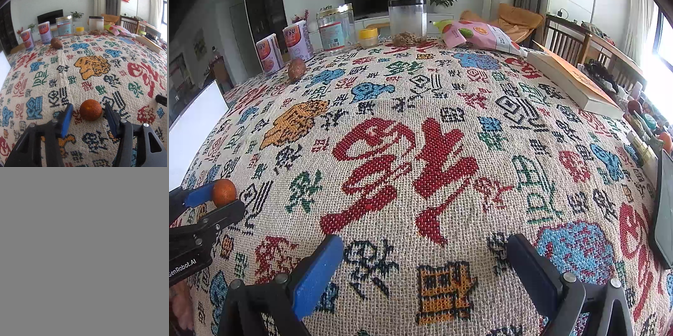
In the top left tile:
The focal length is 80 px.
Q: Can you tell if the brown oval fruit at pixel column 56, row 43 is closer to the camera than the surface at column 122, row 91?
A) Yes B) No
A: B)
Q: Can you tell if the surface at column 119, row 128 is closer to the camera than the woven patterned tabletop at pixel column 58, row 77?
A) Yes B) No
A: A)
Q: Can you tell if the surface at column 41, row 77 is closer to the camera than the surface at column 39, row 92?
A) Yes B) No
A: B)
